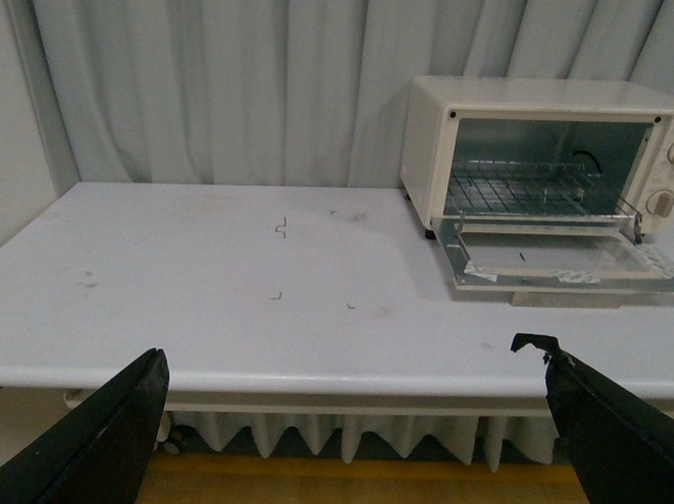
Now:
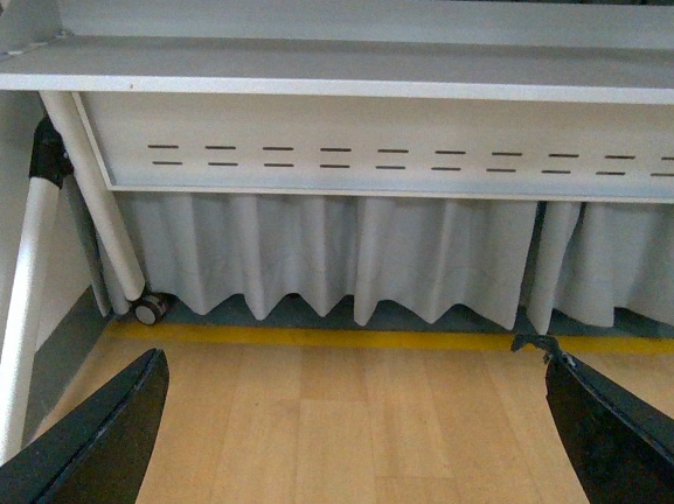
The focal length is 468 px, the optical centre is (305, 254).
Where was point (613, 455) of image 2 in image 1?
on the gripper
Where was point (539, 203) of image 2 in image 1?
hidden
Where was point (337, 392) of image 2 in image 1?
hidden
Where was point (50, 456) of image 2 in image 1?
on the gripper
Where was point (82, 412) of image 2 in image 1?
on the gripper
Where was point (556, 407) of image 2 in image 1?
on the gripper
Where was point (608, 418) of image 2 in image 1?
on the gripper
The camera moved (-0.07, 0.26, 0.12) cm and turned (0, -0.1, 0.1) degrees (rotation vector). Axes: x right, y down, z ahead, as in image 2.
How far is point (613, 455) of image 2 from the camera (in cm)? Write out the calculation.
In image 1: it moves with the camera, so can't triangulate
Depth by eye ≈ 8.0 cm
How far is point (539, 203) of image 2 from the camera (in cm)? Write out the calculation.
In image 1: hidden, so can't triangulate
Depth by eye ≈ 81.5 cm
